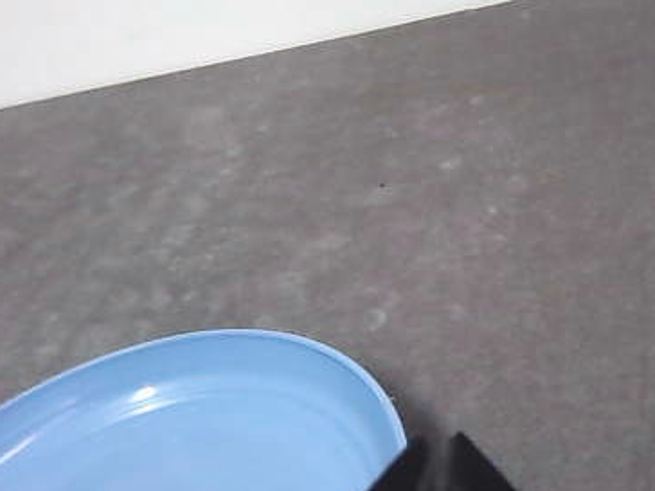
**Question:** Is the gap between the camera and the surface at (x=641, y=26) smaller than 100 cm?
**Answer:** yes

**Question:** distance camera the surface at (x=335, y=310)
Tell me briefly.
**Answer:** The depth is 37.2 cm.

**Question:** Depth comparison between the surface at (x=625, y=364) and the surface at (x=110, y=231): which is farther? Tell me briefly.
**Answer:** I think the surface at (x=110, y=231).

**Question:** How far off is the surface at (x=110, y=231) from the surface at (x=67, y=124)? Tell me briefly.
**Answer:** Around 23.2 cm.

**Question:** Need depth of the surface at (x=229, y=76) from the camera. Tell me briefly.
**Answer:** Around 70.4 cm.

